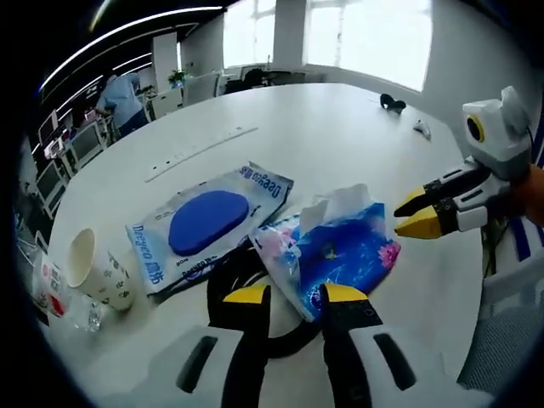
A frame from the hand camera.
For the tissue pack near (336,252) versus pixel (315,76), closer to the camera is the tissue pack near (336,252).
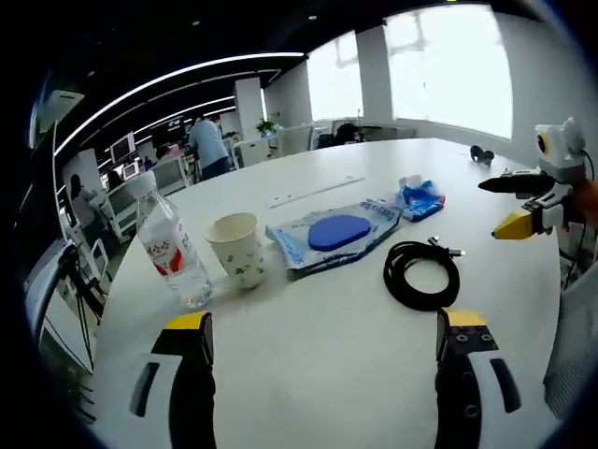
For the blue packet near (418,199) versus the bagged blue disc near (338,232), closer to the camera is the bagged blue disc.
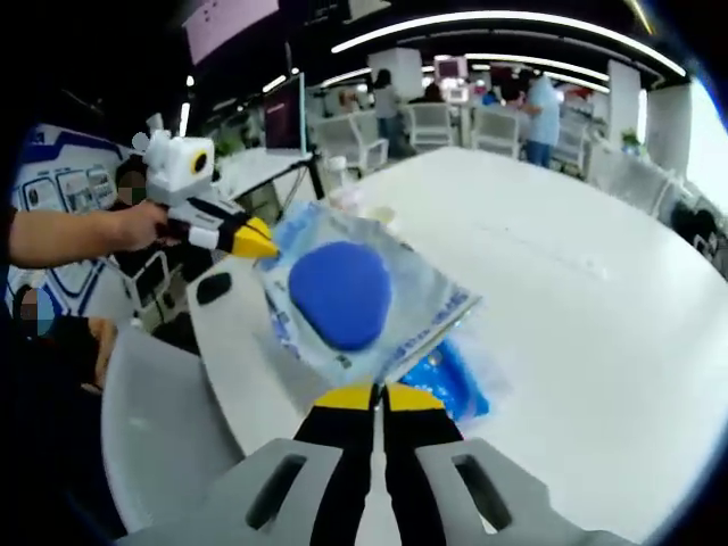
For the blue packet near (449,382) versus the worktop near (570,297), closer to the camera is the blue packet.
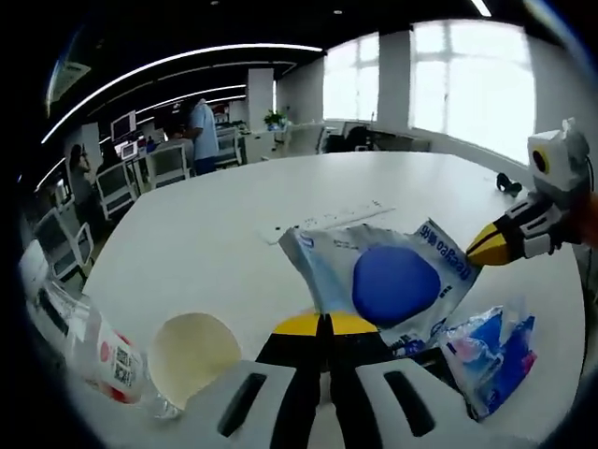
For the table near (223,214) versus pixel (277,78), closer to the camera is the table near (223,214).
